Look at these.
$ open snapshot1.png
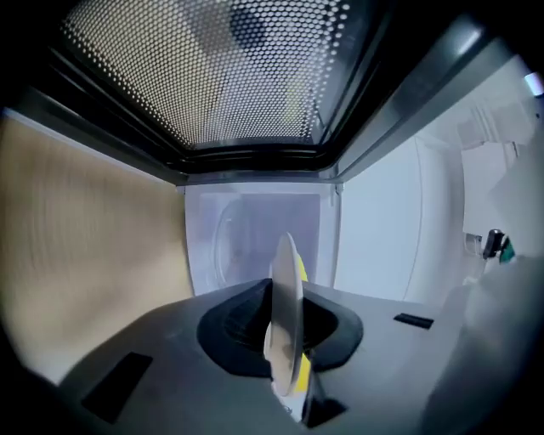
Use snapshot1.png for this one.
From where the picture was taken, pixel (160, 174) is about 0.101 meters away.
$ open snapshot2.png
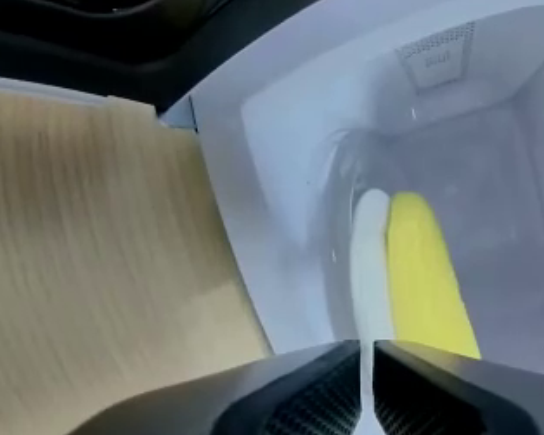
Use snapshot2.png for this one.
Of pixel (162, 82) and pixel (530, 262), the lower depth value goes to pixel (162, 82).
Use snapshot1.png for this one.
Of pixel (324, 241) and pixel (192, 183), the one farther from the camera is pixel (324, 241).
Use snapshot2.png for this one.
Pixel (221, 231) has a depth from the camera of 0.147 meters.
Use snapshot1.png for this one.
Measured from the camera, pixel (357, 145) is 0.070 meters away.
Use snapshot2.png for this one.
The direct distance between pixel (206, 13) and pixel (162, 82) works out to 0.037 meters.
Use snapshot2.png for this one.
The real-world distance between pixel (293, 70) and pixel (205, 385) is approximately 0.113 meters.
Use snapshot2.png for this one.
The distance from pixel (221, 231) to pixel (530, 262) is 0.336 meters.
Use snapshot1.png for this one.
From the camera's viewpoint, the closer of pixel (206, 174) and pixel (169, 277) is pixel (206, 174).
